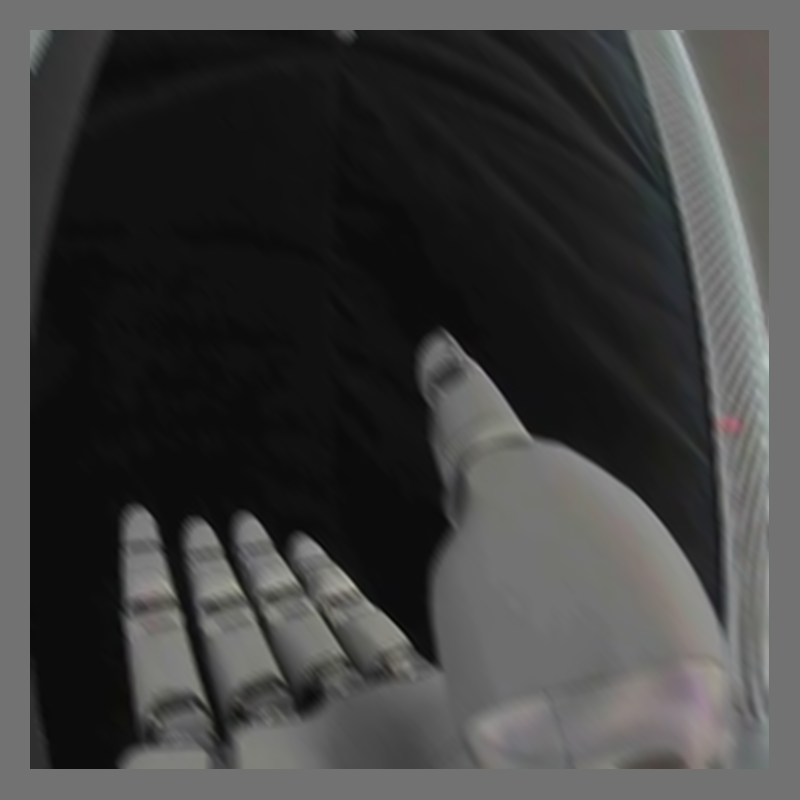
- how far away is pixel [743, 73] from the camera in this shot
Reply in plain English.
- The distance between the lens and pixel [743, 73] is 93 centimetres.
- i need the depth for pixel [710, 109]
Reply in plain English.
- The estimated depth of pixel [710, 109] from the camera is 107 centimetres.
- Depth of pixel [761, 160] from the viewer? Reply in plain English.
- The camera sees pixel [761, 160] at a depth of 91 centimetres.
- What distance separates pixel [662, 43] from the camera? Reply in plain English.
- Along the camera's viewing axis, pixel [662, 43] is 122 centimetres out.
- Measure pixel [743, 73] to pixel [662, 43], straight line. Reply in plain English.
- Between pixel [743, 73] and pixel [662, 43], the distance is 41 centimetres.
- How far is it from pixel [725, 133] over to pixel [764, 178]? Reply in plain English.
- The actual distance between pixel [725, 133] and pixel [764, 178] is close to 21 centimetres.
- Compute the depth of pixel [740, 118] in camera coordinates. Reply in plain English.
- The distance between the lens and pixel [740, 118] is 96 centimetres.
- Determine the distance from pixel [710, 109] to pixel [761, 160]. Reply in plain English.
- The distance of pixel [710, 109] from pixel [761, 160] is about 28 centimetres.
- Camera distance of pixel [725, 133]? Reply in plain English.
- Pixel [725, 133] has a depth from the camera of 102 centimetres.
